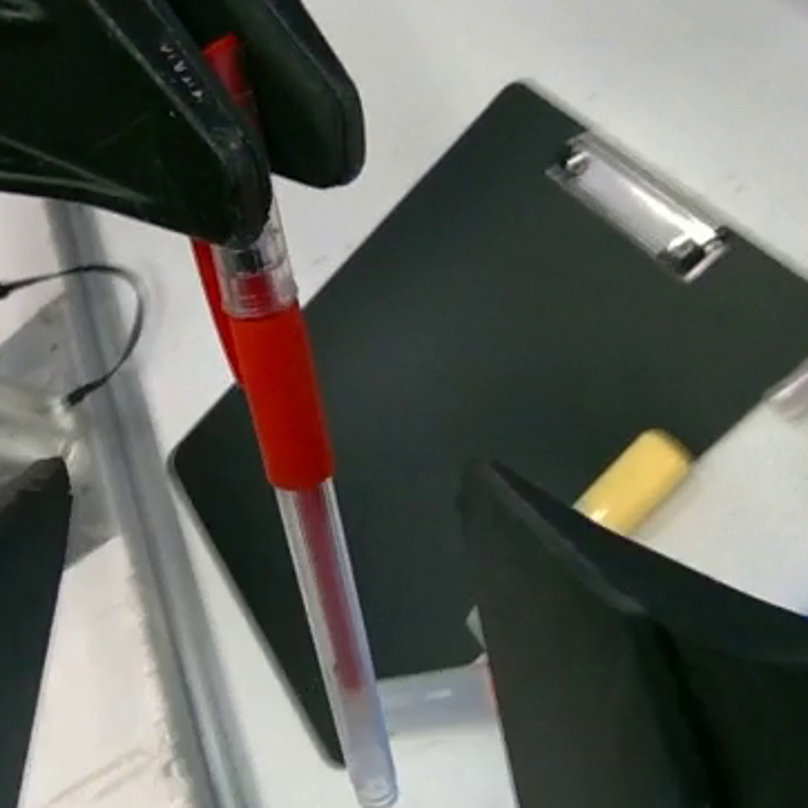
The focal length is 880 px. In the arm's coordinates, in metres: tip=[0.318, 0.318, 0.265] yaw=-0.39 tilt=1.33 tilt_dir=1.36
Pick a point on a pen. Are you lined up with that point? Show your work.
Pen: pixel (297, 474)
Where the gripper would land if lowered straight down: (664, 630)
Error right in the image ≈ 0.018 m (measured parallel to the ground, though from here the point appears left of the landing spot)
Error up in the image ≈ -0.005 m (measured parallel to the ground, though from here the point appears above the landing spot)
Image right, in the arm's axes = (cos(yaw), sin(yaw)) = (cos(-0.39), sin(-0.39)) = (0.925, -0.380)
Image up, in the arm's axes = (-sin(yaw), cos(yaw)) = (0.380, 0.925)
Move = error right × image right + error up × image up = 0.018 × (0.925, -0.380) + (-0.005) × (0.380, 0.925) = (0.015, -0.011) m
Target = tip + move = (0.318, 0.318) + (0.015, -0.011) = (0.333, 0.307) m
Length of the move = √(0.015² + (-0.011)²) = 0.019 m
Lined up (within 0.02 m)? 0.019 < 0.02, so yes
